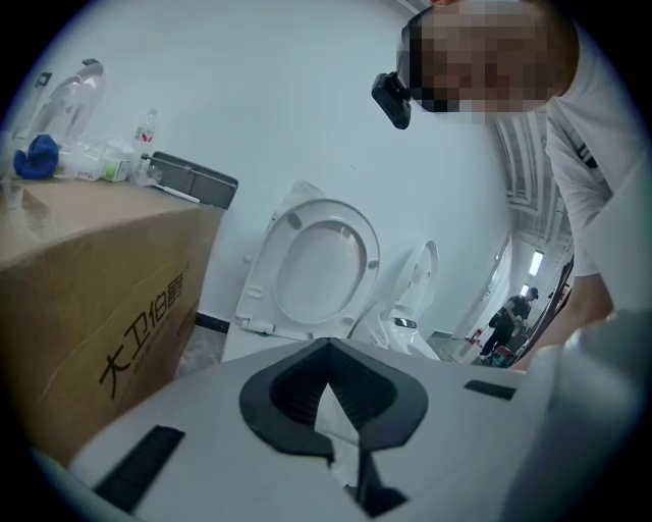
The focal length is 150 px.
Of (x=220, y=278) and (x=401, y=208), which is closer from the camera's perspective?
(x=220, y=278)

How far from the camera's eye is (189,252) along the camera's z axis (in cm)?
34.9

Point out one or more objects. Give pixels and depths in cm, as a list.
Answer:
- raised lid (316, 265): 41.3 cm

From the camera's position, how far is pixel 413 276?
885mm

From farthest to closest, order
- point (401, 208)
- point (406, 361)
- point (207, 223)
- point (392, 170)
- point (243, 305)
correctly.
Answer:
point (401, 208), point (392, 170), point (207, 223), point (243, 305), point (406, 361)

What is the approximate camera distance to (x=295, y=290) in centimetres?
40.8

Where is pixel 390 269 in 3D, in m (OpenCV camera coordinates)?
(0.394, 0.054, 0.914)

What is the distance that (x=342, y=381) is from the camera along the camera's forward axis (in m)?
0.084

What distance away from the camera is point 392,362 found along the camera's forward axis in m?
0.071

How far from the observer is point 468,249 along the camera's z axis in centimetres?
123.9

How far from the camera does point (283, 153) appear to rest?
1.734ft

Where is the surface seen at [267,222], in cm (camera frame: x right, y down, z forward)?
(-24.8, -15.9, 60.7)

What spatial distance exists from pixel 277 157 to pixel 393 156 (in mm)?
580

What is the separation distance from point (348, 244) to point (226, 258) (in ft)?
1.726

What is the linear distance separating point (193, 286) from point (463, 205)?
71.07 inches

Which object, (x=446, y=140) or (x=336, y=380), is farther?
(x=446, y=140)

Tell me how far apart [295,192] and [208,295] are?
0.642 m

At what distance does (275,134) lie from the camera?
0.486 m
